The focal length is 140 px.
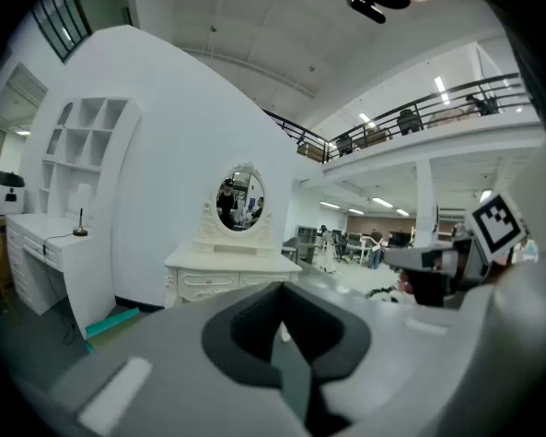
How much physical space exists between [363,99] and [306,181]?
11.932 feet

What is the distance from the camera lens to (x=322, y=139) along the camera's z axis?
3612 mm

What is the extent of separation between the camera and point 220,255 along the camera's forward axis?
105.3 cm

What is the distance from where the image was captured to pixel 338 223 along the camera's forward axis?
213.10 inches

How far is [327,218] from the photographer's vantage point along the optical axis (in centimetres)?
519.2

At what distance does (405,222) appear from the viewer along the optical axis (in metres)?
4.69

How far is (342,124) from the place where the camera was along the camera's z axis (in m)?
4.35

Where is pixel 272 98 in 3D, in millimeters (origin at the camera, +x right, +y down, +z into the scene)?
(-64, -4506, 4167)

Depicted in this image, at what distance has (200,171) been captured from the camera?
3.601ft

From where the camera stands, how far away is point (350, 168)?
109.57 inches

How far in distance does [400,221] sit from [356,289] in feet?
15.63

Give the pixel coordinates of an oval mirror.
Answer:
(241, 200)

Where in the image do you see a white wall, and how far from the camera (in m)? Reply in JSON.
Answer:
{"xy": [164, 161], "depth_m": 0.969}

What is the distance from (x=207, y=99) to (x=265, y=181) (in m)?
1.04

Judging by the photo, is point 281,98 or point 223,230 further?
point 281,98

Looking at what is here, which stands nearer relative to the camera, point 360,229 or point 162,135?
point 162,135

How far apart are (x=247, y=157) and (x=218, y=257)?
36.77 inches

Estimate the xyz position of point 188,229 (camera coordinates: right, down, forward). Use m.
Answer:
(-0.729, 0.096, 1.093)

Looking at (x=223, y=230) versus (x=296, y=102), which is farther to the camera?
(x=296, y=102)
